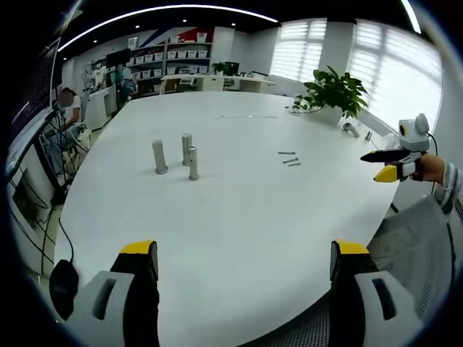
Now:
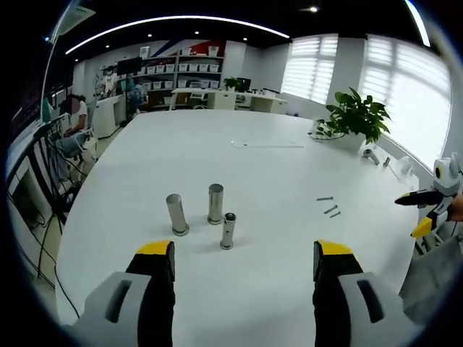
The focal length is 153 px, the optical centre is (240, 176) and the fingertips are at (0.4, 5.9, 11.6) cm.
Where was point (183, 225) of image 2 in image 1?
[163, 167]
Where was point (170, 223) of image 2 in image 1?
[154, 167]
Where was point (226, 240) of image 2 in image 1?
[192, 173]
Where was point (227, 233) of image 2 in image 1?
[193, 166]
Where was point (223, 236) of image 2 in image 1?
[190, 170]
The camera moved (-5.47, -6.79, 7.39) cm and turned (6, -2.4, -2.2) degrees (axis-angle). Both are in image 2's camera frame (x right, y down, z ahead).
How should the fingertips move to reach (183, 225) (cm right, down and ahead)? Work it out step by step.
Match in image 1: (163, 167)
Lens distortion: too large to triangulate
Depth by eye ≈ 19.7 cm
Right of the camera ≈ -8.1 cm
Down from the camera ≈ 6.9 cm
Offset = (right, down, depth) - fingertips = (-8.1, 6.9, 19.7) - (0.4, 5.9, 11.6) = (-8.5, 1.0, 8.1) cm
Between the fingers? no
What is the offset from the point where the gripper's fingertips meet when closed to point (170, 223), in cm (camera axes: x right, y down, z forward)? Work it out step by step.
Match in image 1: (154, 167)
Lens distortion: too large to triangulate
Depth by eye ≈ 21.2 cm
Right of the camera ≈ -10.9 cm
Down from the camera ≈ 7.3 cm
Offset = (right, down, depth) - fingertips = (-10.9, 7.3, 21.2) - (0.4, 5.9, 11.6) = (-11.3, 1.4, 9.6) cm
Between the fingers? no
